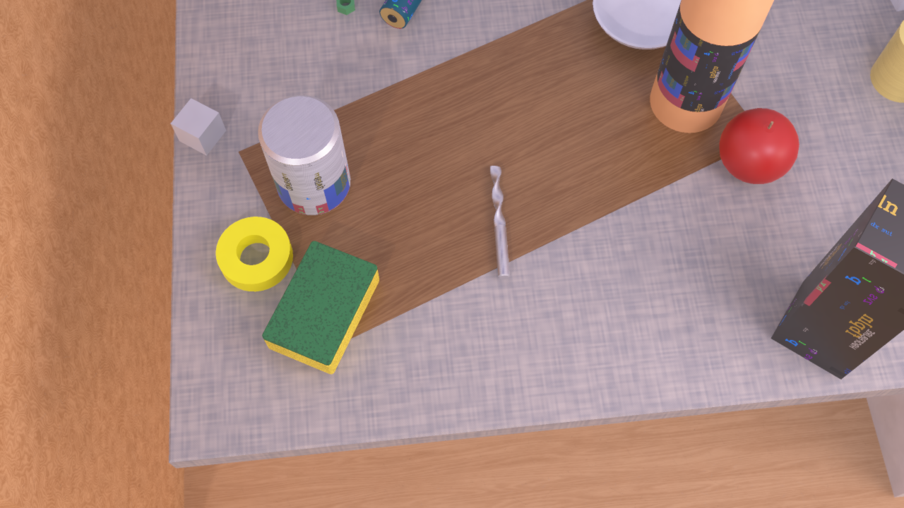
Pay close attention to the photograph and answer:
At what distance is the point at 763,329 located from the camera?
3.016ft

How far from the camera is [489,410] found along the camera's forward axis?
0.89 m

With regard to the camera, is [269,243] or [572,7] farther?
[572,7]

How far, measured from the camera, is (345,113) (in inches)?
40.00

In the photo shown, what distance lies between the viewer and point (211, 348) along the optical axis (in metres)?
0.91

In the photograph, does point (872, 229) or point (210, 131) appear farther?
point (210, 131)

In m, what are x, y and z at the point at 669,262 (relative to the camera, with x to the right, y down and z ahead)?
(0.211, 0.008, 0.947)

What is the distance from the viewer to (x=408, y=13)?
104.0 centimetres

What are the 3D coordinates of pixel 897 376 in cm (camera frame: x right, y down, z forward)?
(41.3, 11.3, 90.0)

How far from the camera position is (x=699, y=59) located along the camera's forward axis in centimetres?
89.4

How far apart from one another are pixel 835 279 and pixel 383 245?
0.41 meters

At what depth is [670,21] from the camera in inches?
41.56

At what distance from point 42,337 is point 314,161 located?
38.3cm

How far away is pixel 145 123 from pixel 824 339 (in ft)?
3.54

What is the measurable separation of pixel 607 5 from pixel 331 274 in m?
0.43

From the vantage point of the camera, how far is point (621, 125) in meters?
1.01

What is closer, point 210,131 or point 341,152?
point 341,152
